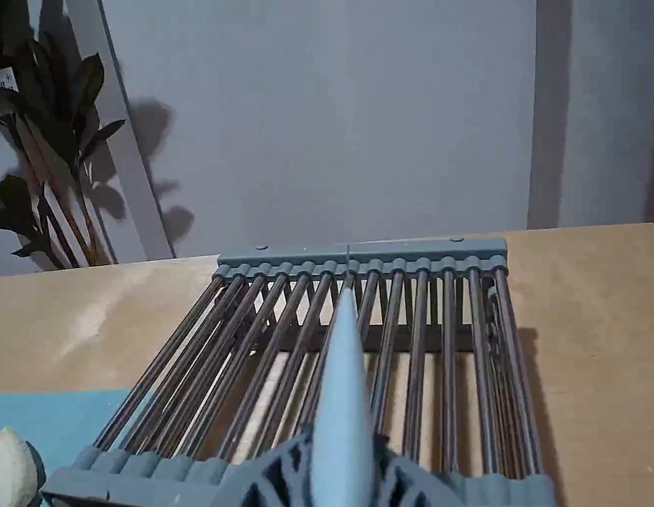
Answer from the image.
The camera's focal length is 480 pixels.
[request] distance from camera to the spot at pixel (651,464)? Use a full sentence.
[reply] The distance between the lens and the spot at pixel (651,464) is 0.25 m.
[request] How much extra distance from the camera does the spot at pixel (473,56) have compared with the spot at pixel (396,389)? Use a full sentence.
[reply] Behind the spot at pixel (396,389), at a greater camera distance, sits the spot at pixel (473,56), by 0.98 m.
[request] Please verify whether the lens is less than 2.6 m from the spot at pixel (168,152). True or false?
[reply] true
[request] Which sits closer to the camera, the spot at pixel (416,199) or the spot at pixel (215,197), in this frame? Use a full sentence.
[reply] When the spot at pixel (416,199) and the spot at pixel (215,197) are compared by distance to the camera, the closer is the spot at pixel (416,199).
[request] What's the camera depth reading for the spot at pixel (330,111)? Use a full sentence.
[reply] Looking through the camera, the spot at pixel (330,111) is about 1.60 m away.
